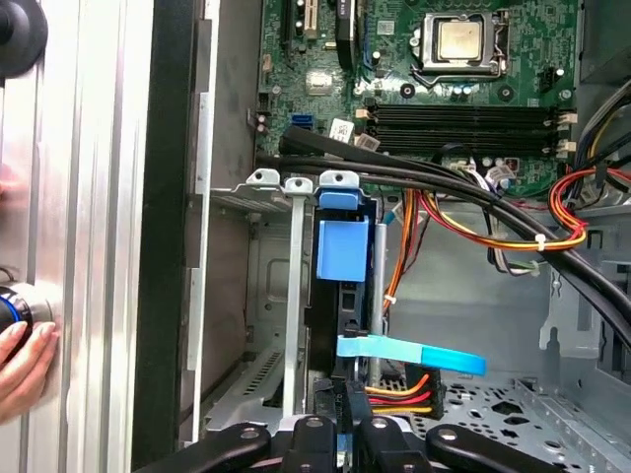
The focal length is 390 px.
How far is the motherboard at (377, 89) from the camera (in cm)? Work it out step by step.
Physical size ~ 24.6 cm
Endpoints: (260, 83), (573, 99)
Size in the image = sqrt((573 - 260)**2 + (99 - 83)**2) = 313 px
Distance from the camera = focal length * physical size / size in the image = 390 * 24.6 / 313 = 30.7 cm
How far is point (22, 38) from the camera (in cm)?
35.8
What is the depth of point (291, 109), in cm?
31.8
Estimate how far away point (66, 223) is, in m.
0.36
